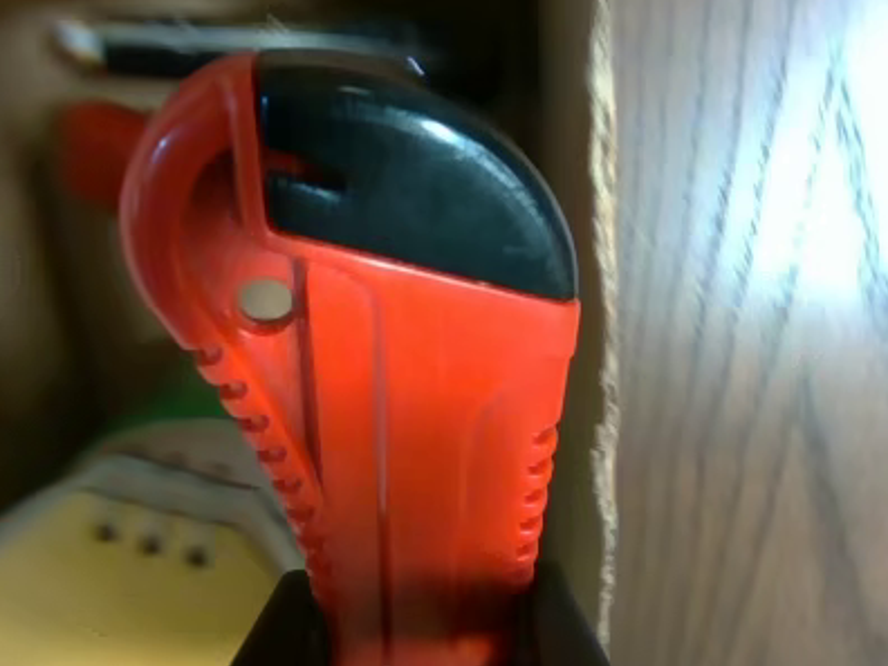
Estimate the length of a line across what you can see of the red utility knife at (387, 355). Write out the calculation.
Real size: about 5.9 cm
Edges: (247, 54), (510, 617)
Size in pixels = sqrt((510 - 247)^2 + (617 - 54)^2) = 621 px
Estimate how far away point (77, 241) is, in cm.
20.1
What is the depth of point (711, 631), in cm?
23.4
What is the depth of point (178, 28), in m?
0.179
